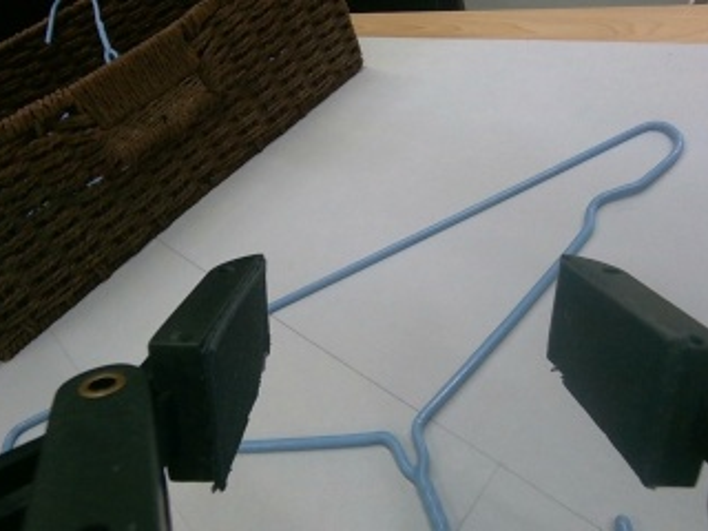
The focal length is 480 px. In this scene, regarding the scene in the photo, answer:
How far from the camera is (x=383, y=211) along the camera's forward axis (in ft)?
0.954

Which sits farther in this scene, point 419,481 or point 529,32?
point 529,32

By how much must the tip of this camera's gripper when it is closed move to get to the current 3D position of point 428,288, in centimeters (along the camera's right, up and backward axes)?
(2.5, -0.5, -12.6)

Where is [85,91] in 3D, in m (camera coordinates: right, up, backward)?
(-0.161, 0.104, -0.290)

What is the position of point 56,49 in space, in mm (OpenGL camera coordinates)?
(-295, 214, -481)

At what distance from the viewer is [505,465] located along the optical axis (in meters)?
0.170

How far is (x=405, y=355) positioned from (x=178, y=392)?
0.511ft

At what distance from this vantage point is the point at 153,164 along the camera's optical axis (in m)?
0.342

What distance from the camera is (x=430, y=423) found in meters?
0.190

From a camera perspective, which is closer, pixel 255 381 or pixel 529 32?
pixel 255 381

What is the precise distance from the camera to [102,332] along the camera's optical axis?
303 millimetres

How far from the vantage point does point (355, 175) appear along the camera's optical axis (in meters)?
0.326

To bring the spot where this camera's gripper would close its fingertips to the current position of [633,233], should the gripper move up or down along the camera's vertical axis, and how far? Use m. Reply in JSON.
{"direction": "up", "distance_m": 0.021}

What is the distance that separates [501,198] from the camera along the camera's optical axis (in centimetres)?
26.2

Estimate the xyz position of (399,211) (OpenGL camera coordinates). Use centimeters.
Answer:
(2.7, 3.2, -28.6)

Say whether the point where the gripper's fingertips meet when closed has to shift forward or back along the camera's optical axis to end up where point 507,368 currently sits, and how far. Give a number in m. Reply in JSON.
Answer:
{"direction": "forward", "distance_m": 0.083}

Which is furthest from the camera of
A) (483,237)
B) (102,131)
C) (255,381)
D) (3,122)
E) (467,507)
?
(102,131)

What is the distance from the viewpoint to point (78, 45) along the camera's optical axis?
0.492m

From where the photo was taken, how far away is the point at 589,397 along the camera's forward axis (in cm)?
8.7

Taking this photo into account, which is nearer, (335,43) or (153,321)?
(153,321)

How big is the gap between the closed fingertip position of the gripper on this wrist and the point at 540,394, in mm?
103

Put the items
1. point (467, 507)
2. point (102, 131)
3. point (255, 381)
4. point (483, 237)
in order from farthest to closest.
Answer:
point (102, 131) > point (483, 237) > point (467, 507) > point (255, 381)

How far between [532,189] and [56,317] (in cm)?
31.3

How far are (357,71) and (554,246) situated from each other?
0.278 m

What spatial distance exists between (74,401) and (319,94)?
15.13 inches

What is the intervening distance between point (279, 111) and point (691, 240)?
302 mm

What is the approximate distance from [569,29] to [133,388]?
0.450 metres
